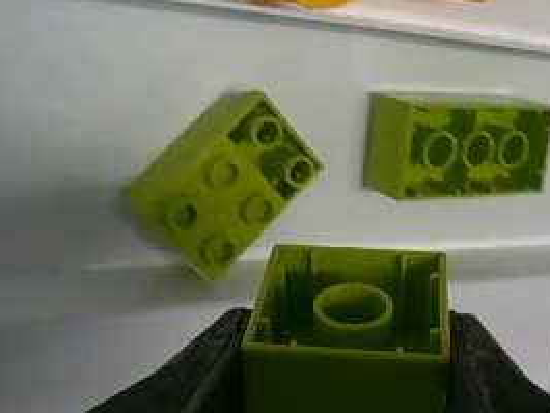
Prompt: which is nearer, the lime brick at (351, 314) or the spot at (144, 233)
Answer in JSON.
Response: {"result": "lime brick at (351, 314)"}

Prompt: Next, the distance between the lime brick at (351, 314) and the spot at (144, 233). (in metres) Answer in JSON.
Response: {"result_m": 0.114}

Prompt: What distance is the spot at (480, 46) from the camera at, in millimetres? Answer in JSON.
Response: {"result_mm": 283}

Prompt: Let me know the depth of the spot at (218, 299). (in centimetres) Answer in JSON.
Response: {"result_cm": 25.3}

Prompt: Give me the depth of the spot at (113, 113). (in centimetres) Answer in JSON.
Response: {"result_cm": 23.2}

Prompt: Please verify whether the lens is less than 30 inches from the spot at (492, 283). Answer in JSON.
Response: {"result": true}

